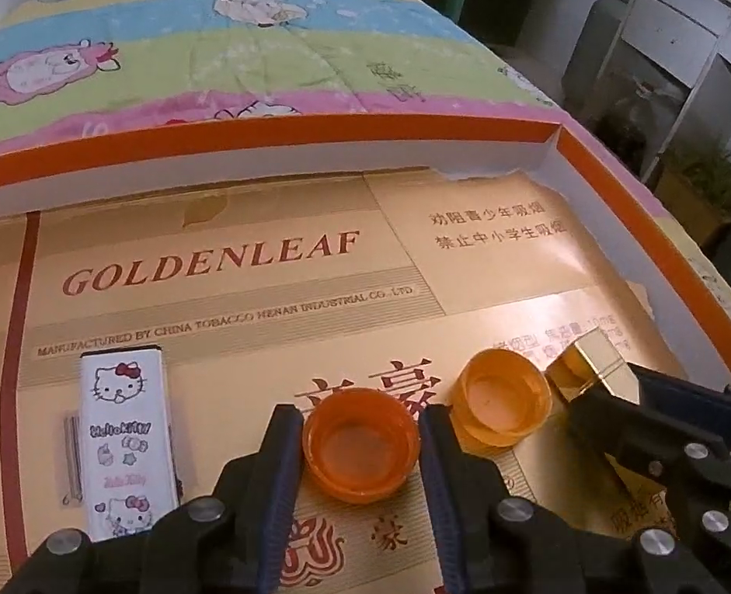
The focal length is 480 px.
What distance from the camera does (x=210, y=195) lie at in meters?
0.187

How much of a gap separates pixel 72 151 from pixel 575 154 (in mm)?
236

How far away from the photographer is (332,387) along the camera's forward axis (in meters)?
0.140

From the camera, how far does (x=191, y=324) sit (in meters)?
0.147

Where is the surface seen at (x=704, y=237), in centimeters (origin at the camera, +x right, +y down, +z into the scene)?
(88.5, -15.3, 101.0)

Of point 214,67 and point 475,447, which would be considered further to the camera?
point 214,67

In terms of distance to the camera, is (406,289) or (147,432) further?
(406,289)

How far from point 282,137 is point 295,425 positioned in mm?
124

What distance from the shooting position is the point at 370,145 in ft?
0.675

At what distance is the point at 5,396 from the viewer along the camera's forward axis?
11.3 centimetres

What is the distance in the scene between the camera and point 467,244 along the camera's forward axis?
196 millimetres

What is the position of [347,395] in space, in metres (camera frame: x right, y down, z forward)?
(-0.005, 0.026, 0.125)

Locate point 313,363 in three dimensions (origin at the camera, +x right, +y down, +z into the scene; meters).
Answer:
(-0.016, 0.020, 0.145)

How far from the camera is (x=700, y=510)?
0.274 ft

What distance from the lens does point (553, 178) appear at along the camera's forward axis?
0.784 feet

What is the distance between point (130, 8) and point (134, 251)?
1.128ft

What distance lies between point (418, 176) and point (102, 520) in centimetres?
19.1

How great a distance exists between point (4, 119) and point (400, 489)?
288mm

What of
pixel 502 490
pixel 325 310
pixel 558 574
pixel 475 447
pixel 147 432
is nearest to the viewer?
pixel 558 574

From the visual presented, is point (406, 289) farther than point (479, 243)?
No

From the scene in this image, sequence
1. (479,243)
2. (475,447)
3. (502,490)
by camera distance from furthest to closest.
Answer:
1. (479,243)
2. (475,447)
3. (502,490)

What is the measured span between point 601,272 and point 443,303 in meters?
0.088

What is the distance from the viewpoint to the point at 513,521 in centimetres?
7.4
